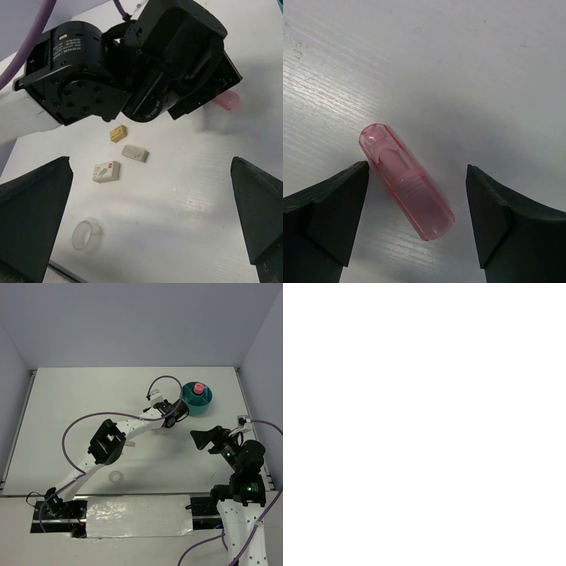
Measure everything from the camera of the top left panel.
Which one's closer to the fingers, the tan block at [117, 133] or the grey-white block at [135, 153]?
The grey-white block.
How far forward, along the gripper's axis, is the labelled white block at [105, 171] from the tips of the jaws?
18.1 centimeters.
If I wanted my jaws lined up with the labelled white block at [105, 171], how far would I slide sideways?
Left by 9.6 centimeters.
